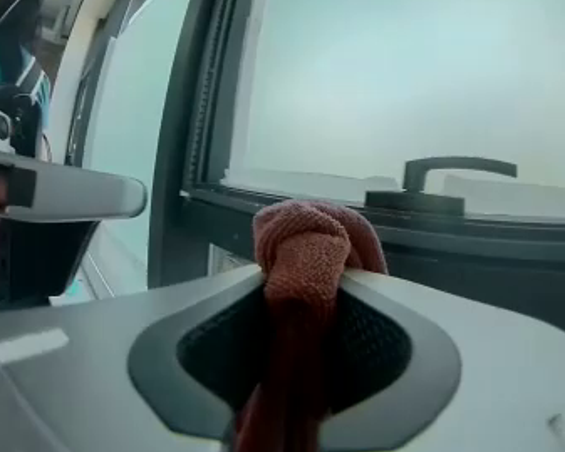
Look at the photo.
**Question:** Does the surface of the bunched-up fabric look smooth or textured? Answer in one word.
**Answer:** Textured

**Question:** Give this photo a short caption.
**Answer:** Gripper holding fabric near a window

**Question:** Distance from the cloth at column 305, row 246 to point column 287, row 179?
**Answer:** Looks like 353 millimeters.

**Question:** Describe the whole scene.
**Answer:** A pale gripper with a dark-rimmed opening is in the foreground, with a reddish-brown cloth bunched up in it. Behind it are frosted-looking window panes in dark frames, one with a dark handle. Part of some dark and grey equipment shows at the left edge.

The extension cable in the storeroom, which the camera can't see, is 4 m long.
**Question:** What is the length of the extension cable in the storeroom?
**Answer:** 4 m

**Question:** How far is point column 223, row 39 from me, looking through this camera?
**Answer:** Maybe 448 millimeters.

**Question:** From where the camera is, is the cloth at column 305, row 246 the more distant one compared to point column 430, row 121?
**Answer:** No.

